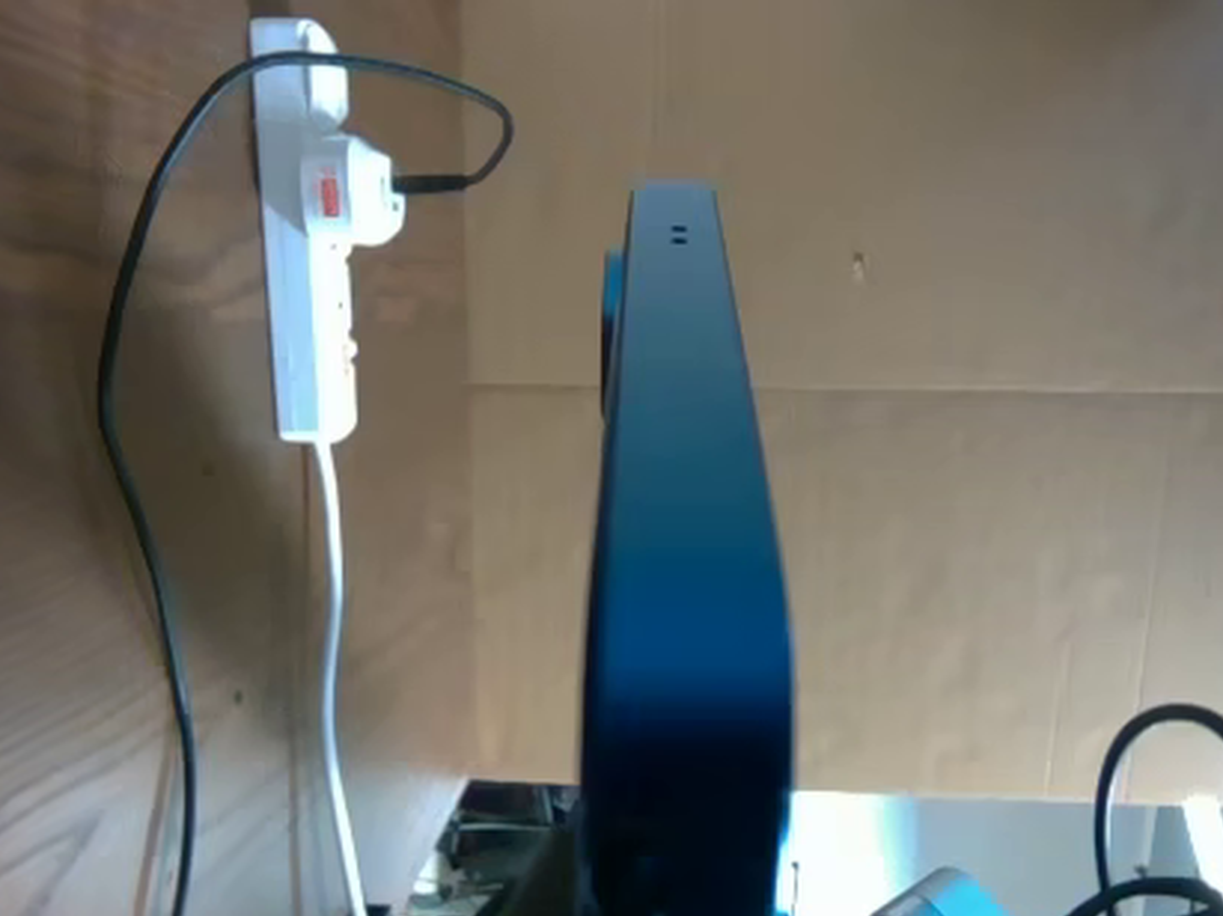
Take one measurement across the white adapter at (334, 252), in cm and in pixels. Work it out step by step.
Physical span ≈ 18.8 cm
Opposite edges: (321, 66), (348, 431)
Span in pixels = √((348 − 321)² + (431 − 66)²) = 366 px
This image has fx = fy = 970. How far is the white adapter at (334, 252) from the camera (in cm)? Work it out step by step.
Depth = focal length × physical span ÷ span in pixels = 970 × 18.8 ÷ 366 = 49.8 cm
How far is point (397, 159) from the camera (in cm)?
71.0
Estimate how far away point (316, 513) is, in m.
0.57
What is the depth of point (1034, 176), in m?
0.87
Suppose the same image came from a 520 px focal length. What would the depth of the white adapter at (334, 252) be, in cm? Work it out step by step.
Depth = focal length × physical span ÷ span in pixels = 520 × 18.8 ÷ 366 = 26.7 cm
